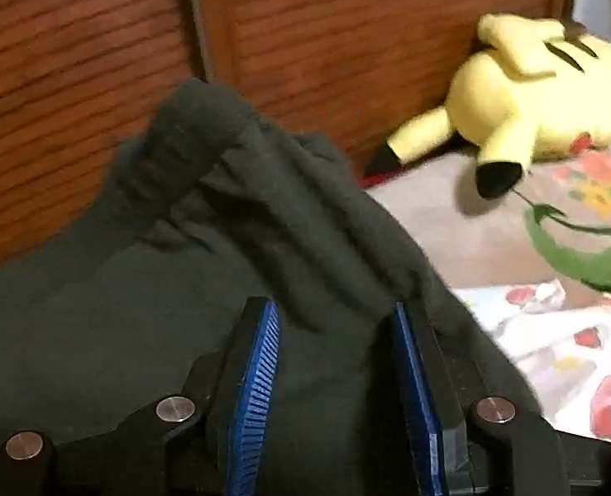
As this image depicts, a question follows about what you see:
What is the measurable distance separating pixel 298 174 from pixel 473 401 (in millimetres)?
81

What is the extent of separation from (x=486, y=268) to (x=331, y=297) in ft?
1.59

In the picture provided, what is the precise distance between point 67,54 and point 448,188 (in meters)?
0.51

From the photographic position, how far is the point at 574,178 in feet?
2.19

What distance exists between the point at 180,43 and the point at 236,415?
599 millimetres

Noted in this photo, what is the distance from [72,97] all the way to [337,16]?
36.1 centimetres

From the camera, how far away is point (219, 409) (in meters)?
0.08

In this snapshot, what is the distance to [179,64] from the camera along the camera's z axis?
0.61 meters

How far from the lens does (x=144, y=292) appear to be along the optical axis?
5.82 inches

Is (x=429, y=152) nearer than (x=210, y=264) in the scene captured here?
No

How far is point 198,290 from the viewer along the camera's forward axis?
0.471 feet

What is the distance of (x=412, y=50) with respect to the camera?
2.448 feet

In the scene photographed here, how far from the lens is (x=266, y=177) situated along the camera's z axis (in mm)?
139

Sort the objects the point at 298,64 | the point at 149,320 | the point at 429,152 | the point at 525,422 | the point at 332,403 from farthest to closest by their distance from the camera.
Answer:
the point at 429,152
the point at 298,64
the point at 149,320
the point at 332,403
the point at 525,422

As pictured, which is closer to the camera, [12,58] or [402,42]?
[12,58]

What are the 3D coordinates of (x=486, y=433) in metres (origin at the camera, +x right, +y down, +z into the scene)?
(0.026, 0.028, 0.071)

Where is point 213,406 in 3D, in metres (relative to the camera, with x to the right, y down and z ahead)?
(-0.015, 0.025, 0.080)

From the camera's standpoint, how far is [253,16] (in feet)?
1.94

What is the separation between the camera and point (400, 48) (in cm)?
73.1

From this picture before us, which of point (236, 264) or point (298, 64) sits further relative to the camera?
point (298, 64)

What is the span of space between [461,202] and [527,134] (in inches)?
5.23

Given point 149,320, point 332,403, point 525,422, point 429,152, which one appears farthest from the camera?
point 429,152

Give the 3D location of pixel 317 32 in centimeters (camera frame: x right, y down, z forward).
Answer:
(1.3, -28.4, 64.9)
